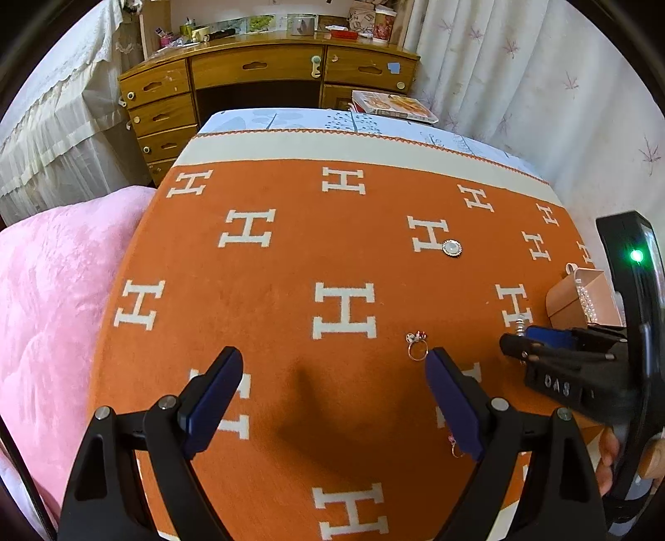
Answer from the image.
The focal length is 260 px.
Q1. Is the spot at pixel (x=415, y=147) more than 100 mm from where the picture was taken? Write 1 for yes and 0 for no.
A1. 1

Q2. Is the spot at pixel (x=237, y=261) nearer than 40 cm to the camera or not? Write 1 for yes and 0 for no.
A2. 1

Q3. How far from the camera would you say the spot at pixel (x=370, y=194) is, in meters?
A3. Depth: 0.252 m.

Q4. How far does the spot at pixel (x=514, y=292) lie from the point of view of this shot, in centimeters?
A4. Maybe 21.3 cm.

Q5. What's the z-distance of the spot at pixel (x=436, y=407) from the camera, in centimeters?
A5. Roughly 15.6 cm from the viewpoint.

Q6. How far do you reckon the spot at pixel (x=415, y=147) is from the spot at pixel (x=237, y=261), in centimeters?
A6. Around 29.2 cm.

